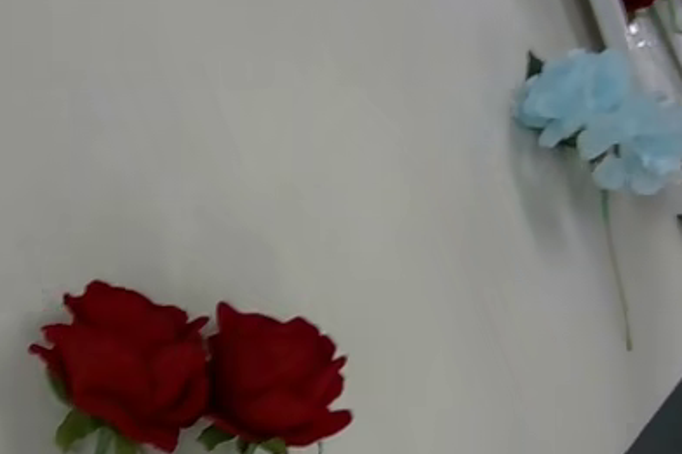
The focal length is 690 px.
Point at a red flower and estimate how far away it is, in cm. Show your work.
Location: (129, 364)
Opposite edges: (45, 325), (206, 396)
Size in pixels = √((206 − 45)² + (396 − 325)²) = 176 px
True size ≈ 8.1 cm
Depth = focal length × true size / size in pixels = 690 × 8.1 / 176 = 31.8 cm
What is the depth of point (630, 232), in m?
0.710
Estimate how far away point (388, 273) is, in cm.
48.9
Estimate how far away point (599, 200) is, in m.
0.678
